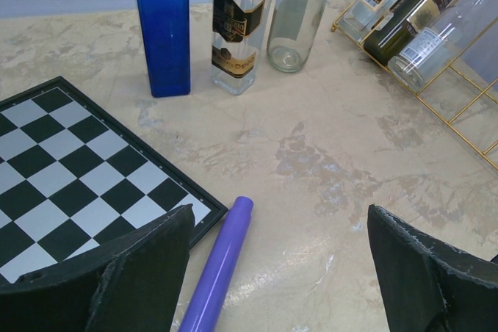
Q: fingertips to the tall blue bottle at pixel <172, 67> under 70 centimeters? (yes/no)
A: Yes
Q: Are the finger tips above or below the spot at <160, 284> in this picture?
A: Above
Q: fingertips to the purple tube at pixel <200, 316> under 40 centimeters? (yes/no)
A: Yes
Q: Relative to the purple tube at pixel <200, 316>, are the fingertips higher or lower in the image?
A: Higher
